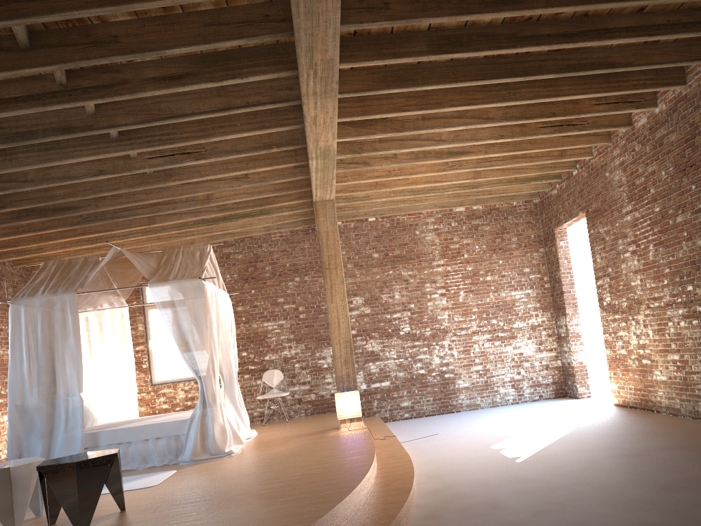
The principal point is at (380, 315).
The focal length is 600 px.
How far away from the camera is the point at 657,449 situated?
5.80 meters

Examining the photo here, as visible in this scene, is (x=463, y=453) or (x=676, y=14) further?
(x=463, y=453)

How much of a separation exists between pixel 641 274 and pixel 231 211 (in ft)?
19.1

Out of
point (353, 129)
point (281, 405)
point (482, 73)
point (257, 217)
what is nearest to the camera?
point (482, 73)

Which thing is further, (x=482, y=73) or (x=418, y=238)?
(x=418, y=238)

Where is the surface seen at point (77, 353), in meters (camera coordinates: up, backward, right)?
(-0.44, -6.96, -3.50)

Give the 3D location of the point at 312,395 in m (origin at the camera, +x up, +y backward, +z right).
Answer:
(-1.42, -10.68, -1.20)

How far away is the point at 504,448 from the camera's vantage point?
6.85 meters

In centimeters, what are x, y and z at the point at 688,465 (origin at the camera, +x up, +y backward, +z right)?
(-126, -506, 259)

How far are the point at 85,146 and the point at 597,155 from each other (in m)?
6.69

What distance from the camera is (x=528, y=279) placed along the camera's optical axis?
36.6ft

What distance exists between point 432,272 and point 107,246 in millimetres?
5557

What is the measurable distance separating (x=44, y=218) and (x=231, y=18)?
4.59 metres

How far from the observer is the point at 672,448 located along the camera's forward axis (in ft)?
19.0

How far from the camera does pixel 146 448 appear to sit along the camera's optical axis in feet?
22.8

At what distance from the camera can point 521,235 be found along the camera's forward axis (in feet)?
36.7

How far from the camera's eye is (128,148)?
19.7ft

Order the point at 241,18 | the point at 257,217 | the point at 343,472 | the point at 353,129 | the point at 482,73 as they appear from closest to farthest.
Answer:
the point at 241,18, the point at 343,472, the point at 482,73, the point at 353,129, the point at 257,217

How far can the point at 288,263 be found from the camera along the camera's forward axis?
10796 millimetres

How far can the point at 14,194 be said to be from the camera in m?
7.02

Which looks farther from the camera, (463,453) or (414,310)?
(414,310)

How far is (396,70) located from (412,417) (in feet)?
21.6

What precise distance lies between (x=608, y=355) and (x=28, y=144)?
7.97 m
